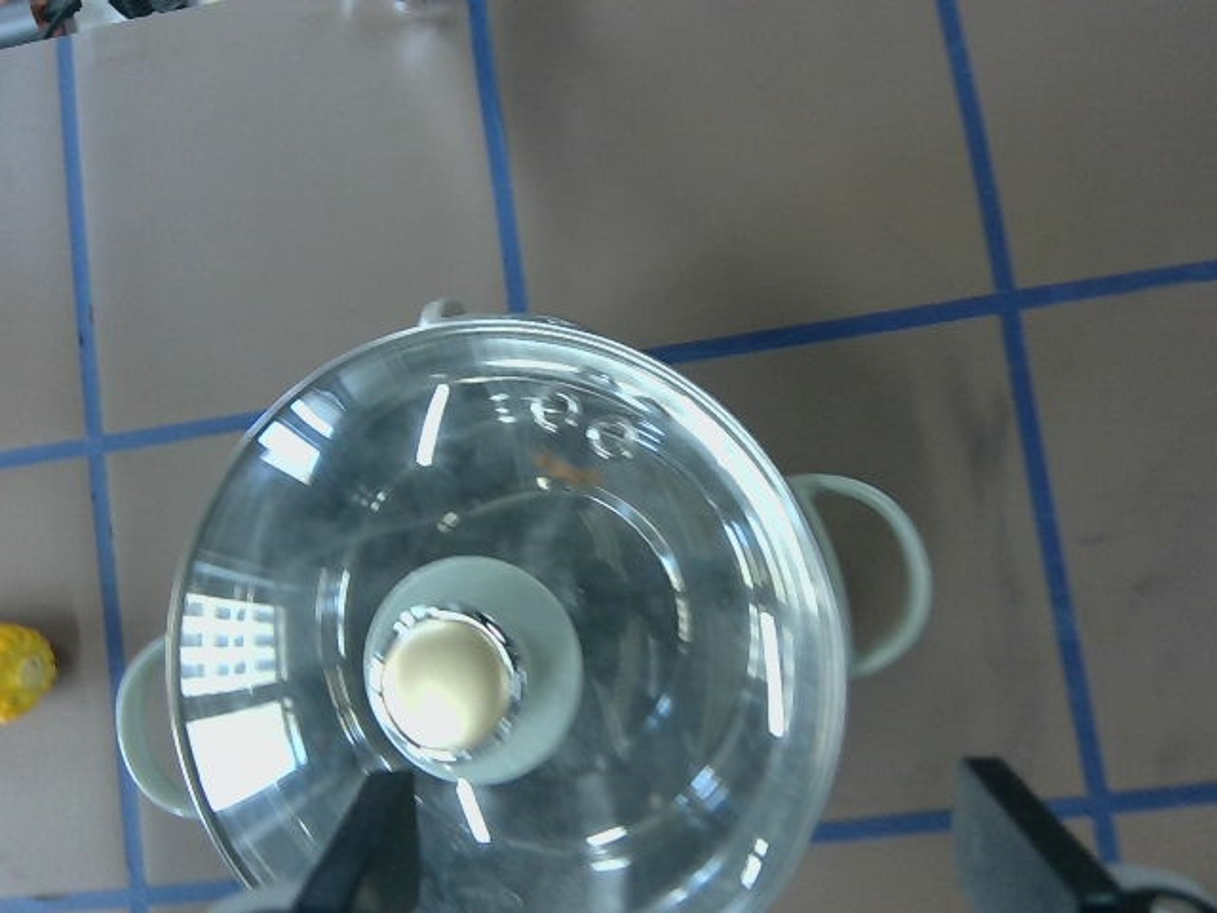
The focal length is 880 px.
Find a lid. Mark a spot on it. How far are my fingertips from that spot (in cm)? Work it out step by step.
Where the fingertips would meet: pixel (679, 781), depth ≈ 16.0 cm
Lid: pixel (636, 628), depth ≈ 33.7 cm
Forward = object depth - fingertip depth = 33.7 - 16.0 = 17.7 cm
Right of the fingertips ≈ -0.5 cm
Down from the fingertips ≈ 0.8 cm
Distance = √(forward² + right² + down²) = √(17.7² + (-0.5)² + 0.8²) = 17.7 cm
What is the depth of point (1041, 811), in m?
0.125
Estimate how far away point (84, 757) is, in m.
0.440
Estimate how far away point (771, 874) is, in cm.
30.2
